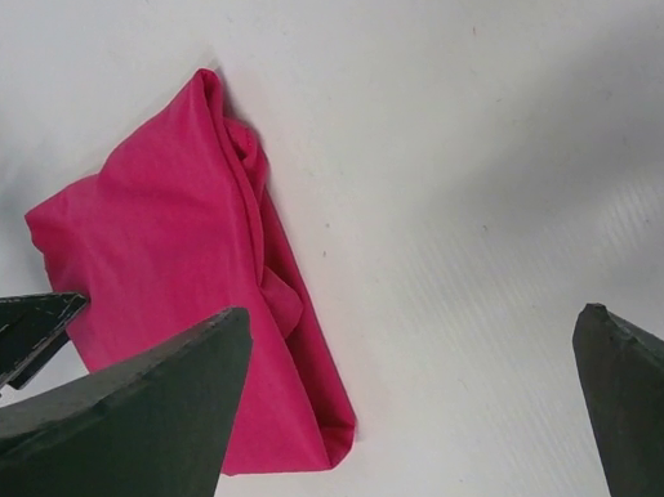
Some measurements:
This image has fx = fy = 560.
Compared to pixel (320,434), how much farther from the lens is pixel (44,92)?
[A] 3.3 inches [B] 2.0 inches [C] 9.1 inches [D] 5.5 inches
[D]

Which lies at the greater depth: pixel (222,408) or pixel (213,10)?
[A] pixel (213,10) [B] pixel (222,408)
[A]

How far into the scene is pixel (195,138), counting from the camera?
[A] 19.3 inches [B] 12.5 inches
[B]

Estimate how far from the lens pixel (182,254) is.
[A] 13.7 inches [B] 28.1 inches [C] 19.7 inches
[A]

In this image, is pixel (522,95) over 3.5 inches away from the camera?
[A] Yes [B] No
[A]

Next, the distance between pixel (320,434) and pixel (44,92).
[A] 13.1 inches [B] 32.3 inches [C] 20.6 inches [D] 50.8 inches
[A]

